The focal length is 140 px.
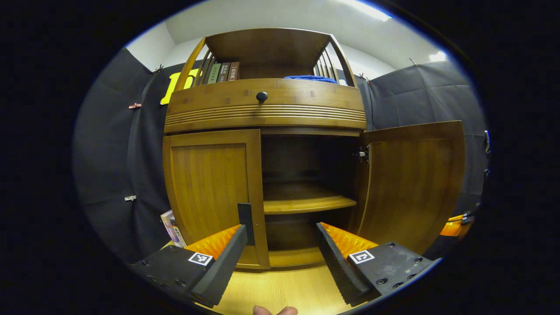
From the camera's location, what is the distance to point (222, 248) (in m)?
0.09

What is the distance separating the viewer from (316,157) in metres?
0.74

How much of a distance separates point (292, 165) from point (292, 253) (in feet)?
1.59

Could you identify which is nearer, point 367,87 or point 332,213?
point 332,213

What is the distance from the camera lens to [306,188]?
0.55 metres

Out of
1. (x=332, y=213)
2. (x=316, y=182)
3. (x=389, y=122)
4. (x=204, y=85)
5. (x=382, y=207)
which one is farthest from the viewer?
(x=389, y=122)

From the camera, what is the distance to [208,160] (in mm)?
317

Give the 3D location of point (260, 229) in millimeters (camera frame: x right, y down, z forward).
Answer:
(-52, 213, 336)

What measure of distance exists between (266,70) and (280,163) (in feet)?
2.14

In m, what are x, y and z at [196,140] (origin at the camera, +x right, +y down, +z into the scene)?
(-0.209, -0.056, 0.306)

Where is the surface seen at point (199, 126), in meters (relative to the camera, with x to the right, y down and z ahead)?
(-0.203, -0.096, 0.305)

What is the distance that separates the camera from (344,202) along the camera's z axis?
35.5 cm

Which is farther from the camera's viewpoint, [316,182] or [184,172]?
[316,182]

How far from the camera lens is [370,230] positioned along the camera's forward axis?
26.7 cm

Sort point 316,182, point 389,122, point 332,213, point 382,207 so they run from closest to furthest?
point 382,207 < point 332,213 < point 316,182 < point 389,122

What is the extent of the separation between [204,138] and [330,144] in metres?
0.47

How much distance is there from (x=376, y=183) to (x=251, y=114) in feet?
1.18

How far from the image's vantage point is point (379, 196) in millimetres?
260

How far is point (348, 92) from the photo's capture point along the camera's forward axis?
12.65 inches

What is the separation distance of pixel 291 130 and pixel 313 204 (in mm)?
234

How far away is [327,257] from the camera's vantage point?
0.09 metres

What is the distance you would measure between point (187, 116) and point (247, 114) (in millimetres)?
171

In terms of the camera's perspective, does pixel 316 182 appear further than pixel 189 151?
Yes
